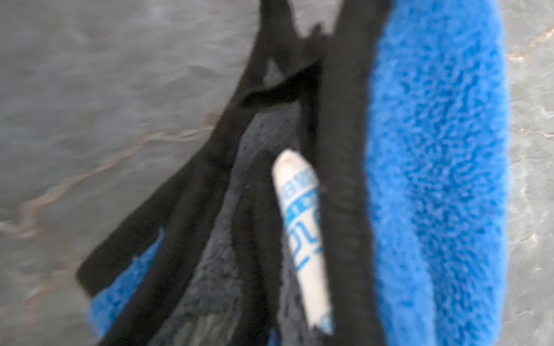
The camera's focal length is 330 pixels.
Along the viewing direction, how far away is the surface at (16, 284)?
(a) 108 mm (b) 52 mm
a

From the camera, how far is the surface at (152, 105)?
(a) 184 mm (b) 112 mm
b

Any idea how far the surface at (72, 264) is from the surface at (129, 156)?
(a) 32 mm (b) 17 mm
a

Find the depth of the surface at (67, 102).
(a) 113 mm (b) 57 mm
a

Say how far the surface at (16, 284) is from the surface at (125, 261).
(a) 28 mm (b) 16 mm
a

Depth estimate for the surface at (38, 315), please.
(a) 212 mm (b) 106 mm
b

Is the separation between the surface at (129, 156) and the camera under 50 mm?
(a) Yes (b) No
b

